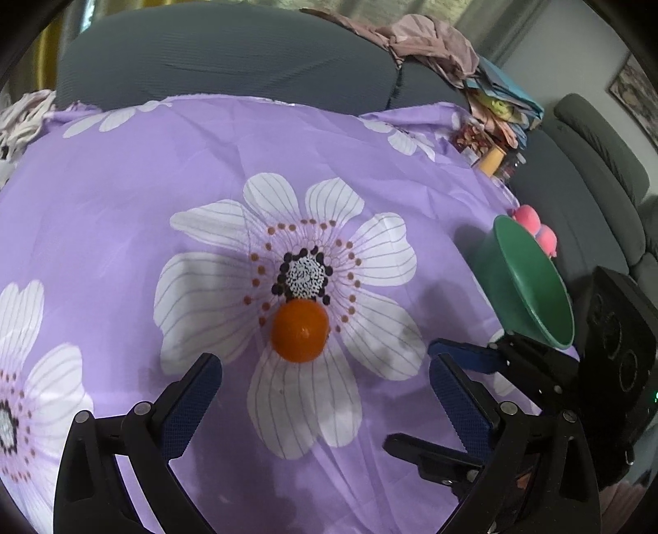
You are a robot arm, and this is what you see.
Comparing how far pixel [179, 466] and pixel [499, 114] are from the camera, the farther is pixel [499, 114].
Comparing how far pixel [197, 368] and pixel [123, 236] are from the camera, the farther is pixel [123, 236].
Comparing how far pixel [436, 102] and pixel [472, 355] are from the camera, the farther is pixel [436, 102].
Measured from the camera, pixel [175, 433] is 6 centimetres away.
The distance separating pixel [197, 368] and pixel [499, 114] is roughly 88 centimetres.
The 3D distance between pixel [175, 433] and pixel [123, 236] comes to 17 centimetres.
